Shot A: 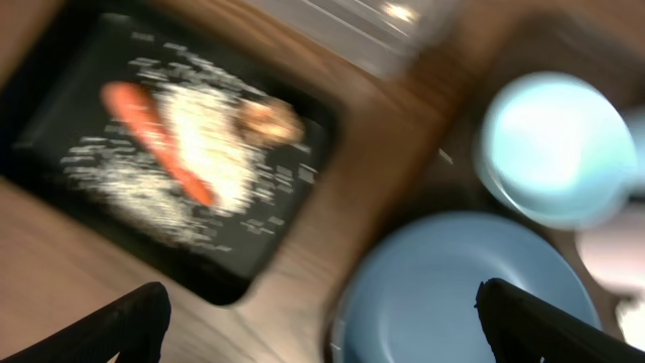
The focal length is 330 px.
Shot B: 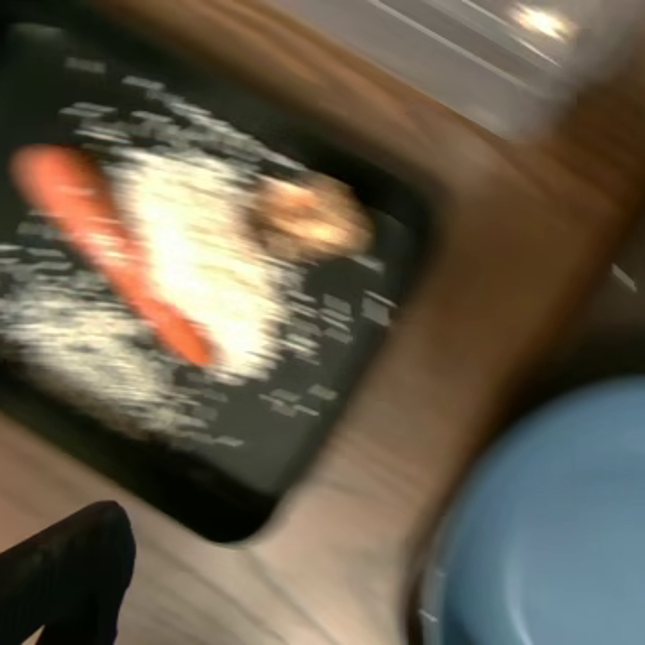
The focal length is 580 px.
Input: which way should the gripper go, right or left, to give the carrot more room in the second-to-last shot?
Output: right
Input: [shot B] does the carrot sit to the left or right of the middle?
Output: left
